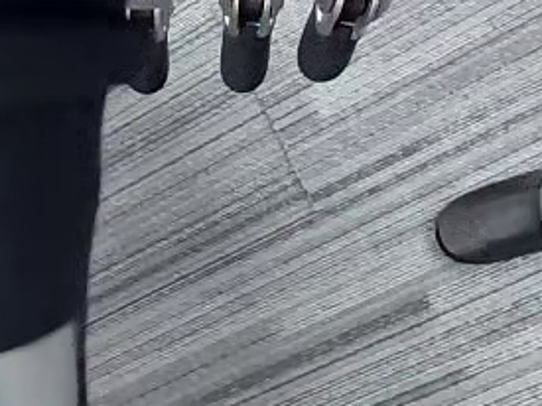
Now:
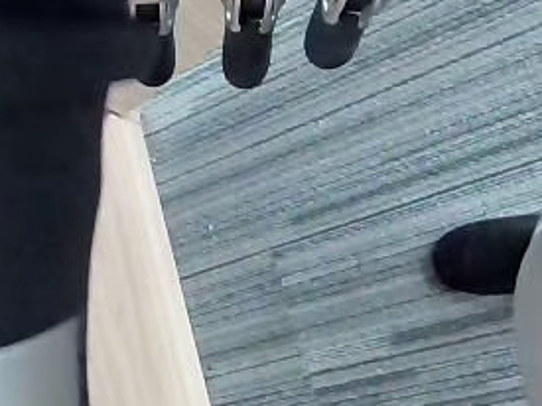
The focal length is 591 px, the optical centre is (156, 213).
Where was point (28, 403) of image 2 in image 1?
on the gripper
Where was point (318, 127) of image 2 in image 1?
out of view
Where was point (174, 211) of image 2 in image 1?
out of view
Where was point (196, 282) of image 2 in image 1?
out of view
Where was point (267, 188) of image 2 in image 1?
out of view
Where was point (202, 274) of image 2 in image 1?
out of view
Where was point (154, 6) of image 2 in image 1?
on the gripper
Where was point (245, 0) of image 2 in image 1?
on the gripper
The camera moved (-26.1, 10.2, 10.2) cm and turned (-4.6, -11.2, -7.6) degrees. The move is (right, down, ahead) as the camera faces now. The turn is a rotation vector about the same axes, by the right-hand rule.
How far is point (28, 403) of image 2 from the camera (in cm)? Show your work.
Match in image 1: it moves with the camera, so can't triangulate
Depth by eye: about 6.0 cm
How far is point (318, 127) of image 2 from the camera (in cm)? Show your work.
Match in image 1: out of view, so can't triangulate
Depth by eye: about 63.3 cm
